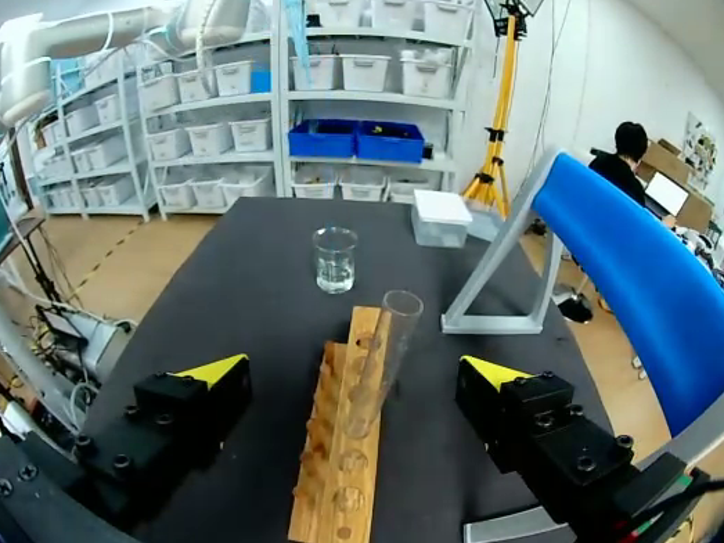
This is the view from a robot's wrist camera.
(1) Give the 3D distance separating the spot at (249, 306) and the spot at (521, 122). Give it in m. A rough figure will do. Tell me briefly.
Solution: 2.5 m
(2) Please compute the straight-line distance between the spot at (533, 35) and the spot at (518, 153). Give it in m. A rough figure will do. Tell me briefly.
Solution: Close to 1.1 m.
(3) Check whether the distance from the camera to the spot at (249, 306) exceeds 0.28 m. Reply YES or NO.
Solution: YES
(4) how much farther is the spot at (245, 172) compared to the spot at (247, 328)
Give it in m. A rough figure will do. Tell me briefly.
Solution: 1.7 m farther.
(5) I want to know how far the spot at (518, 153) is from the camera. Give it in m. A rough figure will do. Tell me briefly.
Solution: I'd estimate 2.1 m.
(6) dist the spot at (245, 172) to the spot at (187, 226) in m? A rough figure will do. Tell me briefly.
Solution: Around 0.6 m, point to point.
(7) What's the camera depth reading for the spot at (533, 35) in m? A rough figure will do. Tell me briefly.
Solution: About 1.4 m from the camera.
